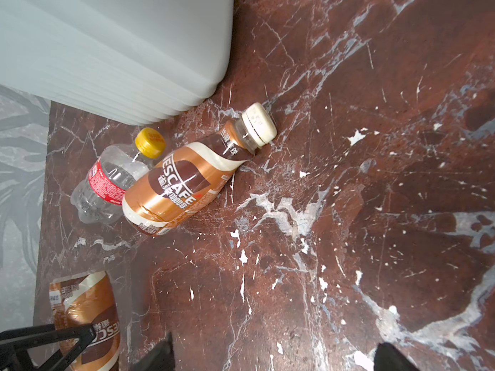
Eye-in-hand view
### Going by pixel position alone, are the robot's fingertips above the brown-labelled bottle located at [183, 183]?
No.

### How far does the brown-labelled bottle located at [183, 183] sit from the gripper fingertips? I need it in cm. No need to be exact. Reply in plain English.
Measured at the fingertips, my distance to the brown-labelled bottle is 17 cm.

